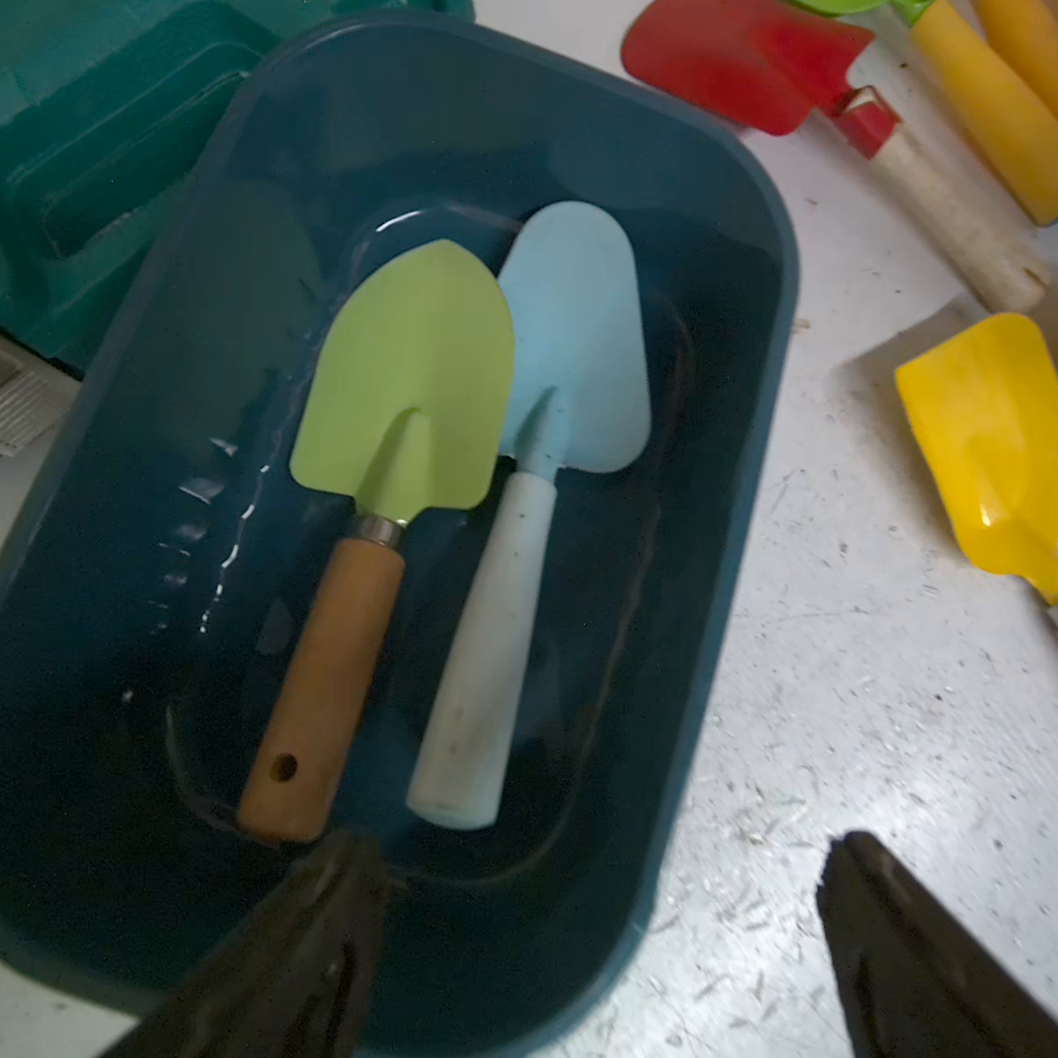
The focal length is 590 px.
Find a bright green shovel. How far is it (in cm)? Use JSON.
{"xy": [397, 443], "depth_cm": 20.4}
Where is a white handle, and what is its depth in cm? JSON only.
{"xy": [450, 795], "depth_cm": 16.0}
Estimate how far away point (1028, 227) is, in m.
0.271
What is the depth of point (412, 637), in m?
0.202
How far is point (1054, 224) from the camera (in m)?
0.264
